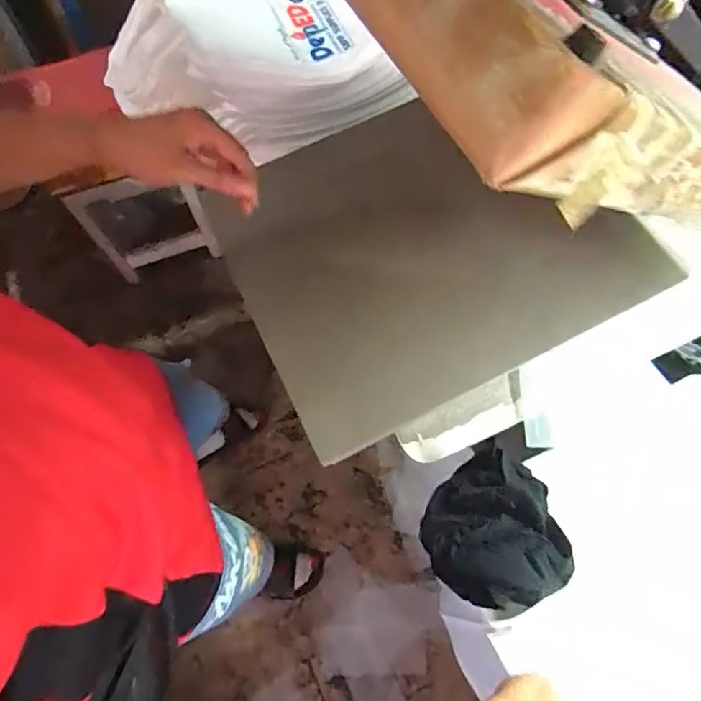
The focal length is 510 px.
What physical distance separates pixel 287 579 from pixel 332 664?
207 mm

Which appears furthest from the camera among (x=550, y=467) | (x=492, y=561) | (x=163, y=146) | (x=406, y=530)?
(x=406, y=530)

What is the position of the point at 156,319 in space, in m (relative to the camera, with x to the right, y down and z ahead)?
(-0.605, -0.098, 1.572)

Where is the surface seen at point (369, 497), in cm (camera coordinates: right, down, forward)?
(4.9, 37.9, 136.0)

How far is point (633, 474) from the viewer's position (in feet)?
2.206

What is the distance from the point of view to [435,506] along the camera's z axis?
23.45 inches

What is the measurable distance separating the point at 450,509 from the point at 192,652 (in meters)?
0.953

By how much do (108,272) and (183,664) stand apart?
1087mm

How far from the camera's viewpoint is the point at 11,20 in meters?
1.447

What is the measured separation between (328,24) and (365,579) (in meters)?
1.191

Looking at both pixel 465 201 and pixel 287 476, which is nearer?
pixel 465 201

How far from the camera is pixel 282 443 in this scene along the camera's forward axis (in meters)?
1.402

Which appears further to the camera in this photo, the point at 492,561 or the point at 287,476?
the point at 287,476

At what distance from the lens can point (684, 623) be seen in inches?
25.57

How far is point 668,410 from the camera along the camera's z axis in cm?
66.7

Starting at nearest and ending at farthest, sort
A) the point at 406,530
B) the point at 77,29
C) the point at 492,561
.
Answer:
the point at 492,561 < the point at 406,530 < the point at 77,29

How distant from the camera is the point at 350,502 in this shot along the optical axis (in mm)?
1359

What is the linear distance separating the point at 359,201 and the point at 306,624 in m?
1.065

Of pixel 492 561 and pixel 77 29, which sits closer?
pixel 492 561

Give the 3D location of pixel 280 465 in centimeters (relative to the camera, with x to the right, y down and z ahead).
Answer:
(-18.9, 30.5, 138.4)

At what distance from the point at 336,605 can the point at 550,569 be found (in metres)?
0.869

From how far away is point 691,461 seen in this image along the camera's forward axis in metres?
0.678

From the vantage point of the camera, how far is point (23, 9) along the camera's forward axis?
146.4 cm
